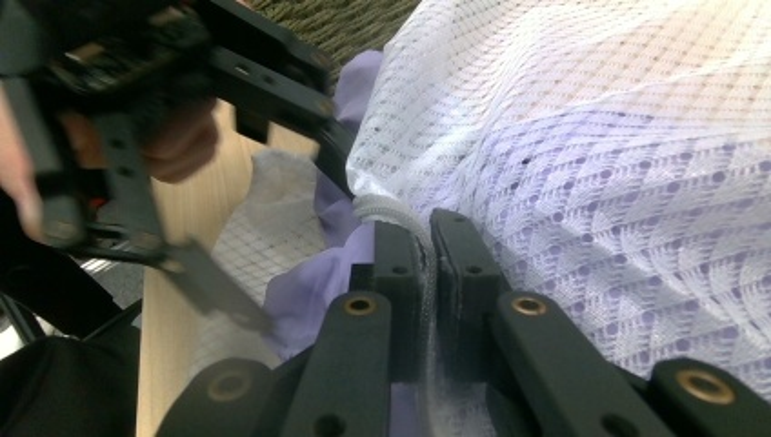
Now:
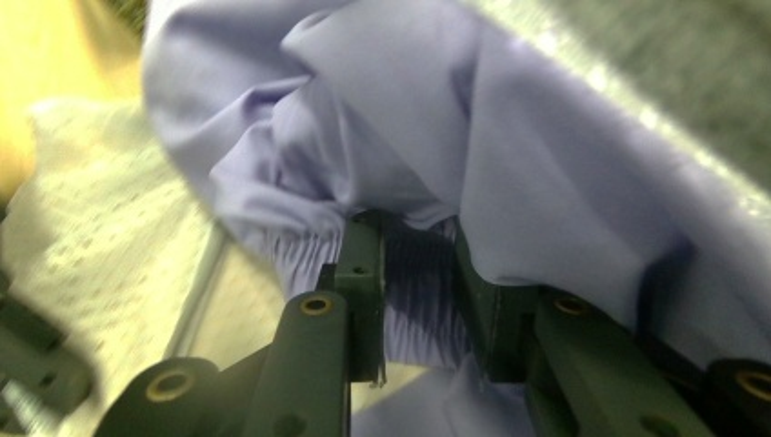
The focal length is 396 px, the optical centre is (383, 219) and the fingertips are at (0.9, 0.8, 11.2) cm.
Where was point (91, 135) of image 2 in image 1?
[288, 176]
